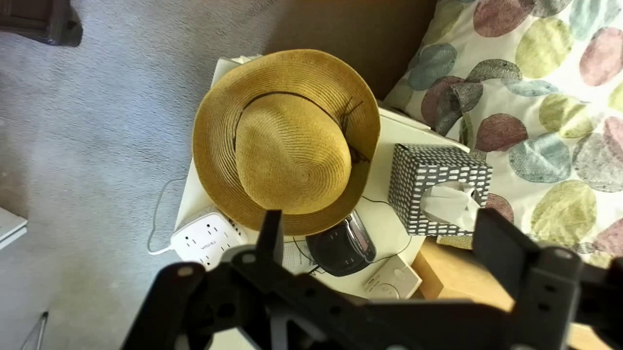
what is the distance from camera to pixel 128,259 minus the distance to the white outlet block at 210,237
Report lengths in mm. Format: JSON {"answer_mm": 849}
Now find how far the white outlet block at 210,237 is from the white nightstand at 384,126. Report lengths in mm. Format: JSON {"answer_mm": 362}
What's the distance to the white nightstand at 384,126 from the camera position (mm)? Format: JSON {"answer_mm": 611}
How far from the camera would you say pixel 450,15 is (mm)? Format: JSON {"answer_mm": 942}
